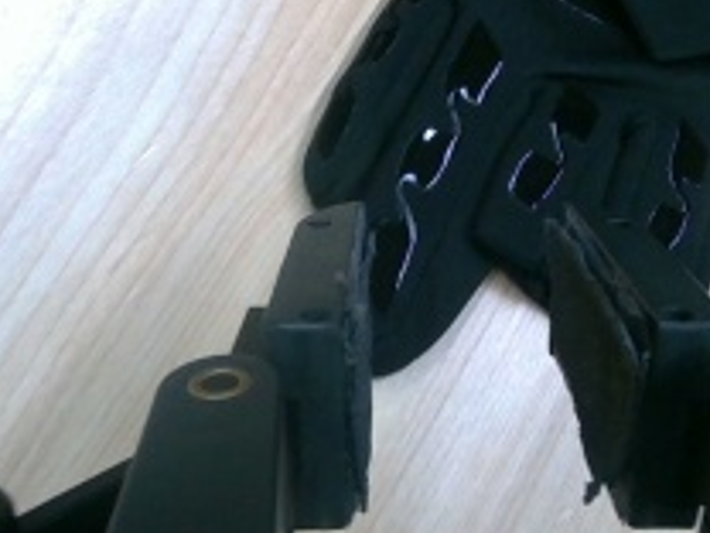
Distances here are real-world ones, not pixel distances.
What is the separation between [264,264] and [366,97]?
42 millimetres

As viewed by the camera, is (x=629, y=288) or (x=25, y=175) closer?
(x=629, y=288)

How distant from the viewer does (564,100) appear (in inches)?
6.39

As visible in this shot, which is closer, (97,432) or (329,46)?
(97,432)

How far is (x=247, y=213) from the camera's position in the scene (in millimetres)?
161

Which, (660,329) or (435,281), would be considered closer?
(660,329)

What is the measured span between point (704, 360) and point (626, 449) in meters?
0.013

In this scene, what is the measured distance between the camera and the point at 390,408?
0.158 m

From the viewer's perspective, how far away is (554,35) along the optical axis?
165 mm

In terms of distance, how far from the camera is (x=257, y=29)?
169 mm

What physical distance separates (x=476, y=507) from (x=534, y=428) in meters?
0.022

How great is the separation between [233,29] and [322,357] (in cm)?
11.1

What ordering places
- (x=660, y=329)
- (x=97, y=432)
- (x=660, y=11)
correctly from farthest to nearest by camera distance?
1. (x=660, y=11)
2. (x=97, y=432)
3. (x=660, y=329)

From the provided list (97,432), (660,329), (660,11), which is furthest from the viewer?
(660,11)

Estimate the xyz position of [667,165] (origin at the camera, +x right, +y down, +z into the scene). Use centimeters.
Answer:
(7.1, -2.3, 16.4)

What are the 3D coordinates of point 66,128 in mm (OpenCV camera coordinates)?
(-59, -29, 158)

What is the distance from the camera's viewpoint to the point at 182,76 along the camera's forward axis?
164 millimetres

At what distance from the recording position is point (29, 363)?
14.9cm

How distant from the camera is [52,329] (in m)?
0.151

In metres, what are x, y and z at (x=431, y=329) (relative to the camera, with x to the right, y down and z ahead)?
(0.016, 0.013, 0.154)

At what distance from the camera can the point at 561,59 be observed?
6.46 inches

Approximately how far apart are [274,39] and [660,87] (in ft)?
0.293

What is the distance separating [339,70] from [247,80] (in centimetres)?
2.1
